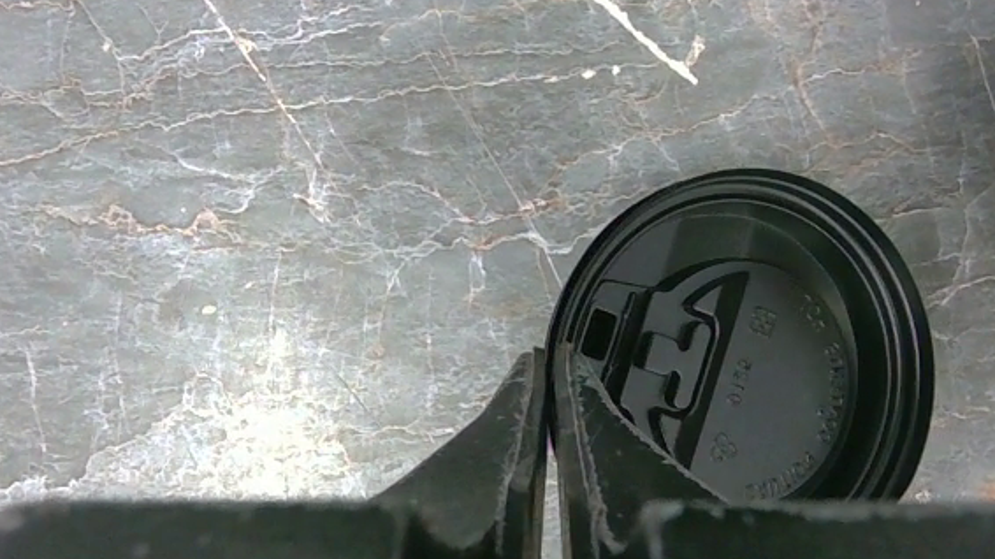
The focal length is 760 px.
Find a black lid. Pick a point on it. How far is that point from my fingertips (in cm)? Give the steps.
Where the fingertips would meet: pixel (550, 367), depth ≈ 15.0 cm
Black lid: pixel (740, 313), depth ≈ 17.1 cm
Ahead = object depth - fingertip depth = 17.1 - 15.0 = 2.1 cm
Right of the fingertips ≈ 4.3 cm
Down from the fingertips ≈ -1.0 cm
Total distance = √(ahead² + right² + down²) = √(2.1² + 4.3² + (-1.0)²) = 4.9 cm
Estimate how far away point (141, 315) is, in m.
0.19
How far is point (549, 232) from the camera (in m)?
0.20
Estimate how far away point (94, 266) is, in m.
0.19
